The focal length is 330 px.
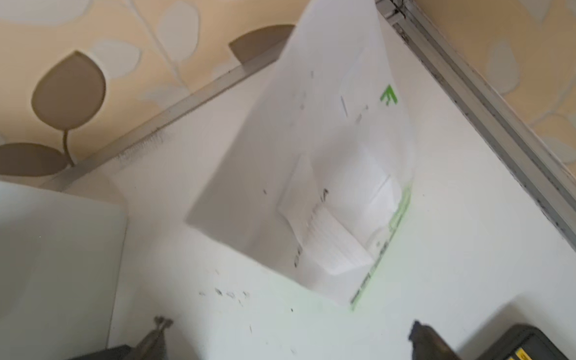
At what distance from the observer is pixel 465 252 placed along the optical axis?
327 millimetres

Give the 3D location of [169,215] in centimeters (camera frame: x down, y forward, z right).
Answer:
(4.0, 40.5, -14.6)

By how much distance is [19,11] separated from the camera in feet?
0.96

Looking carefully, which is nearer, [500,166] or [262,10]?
[500,166]

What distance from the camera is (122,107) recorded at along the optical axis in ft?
1.42

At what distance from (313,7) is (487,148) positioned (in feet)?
1.01

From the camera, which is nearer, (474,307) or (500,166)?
(474,307)

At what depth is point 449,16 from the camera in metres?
0.41

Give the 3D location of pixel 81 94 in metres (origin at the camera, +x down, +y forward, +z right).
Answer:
(-0.097, 0.389, -0.250)

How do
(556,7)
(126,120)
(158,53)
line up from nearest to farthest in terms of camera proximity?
(556,7) → (158,53) → (126,120)

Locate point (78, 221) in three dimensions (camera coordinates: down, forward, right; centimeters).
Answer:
(4.1, 35.5, -22.6)

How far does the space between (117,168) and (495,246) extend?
45.4cm

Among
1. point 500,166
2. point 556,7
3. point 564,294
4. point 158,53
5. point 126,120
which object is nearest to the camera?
point 556,7

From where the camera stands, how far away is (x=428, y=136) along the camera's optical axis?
36.3 cm

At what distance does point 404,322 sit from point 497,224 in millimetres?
127

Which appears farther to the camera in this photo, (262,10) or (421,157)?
(262,10)

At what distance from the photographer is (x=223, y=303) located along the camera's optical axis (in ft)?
1.18

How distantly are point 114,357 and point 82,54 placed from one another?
0.29 metres

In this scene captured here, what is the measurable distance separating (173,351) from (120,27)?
330mm

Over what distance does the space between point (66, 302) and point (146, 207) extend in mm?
124

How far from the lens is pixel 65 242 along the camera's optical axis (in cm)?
34.1

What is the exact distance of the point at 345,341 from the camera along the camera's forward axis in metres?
0.33

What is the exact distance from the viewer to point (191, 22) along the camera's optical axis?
380 millimetres
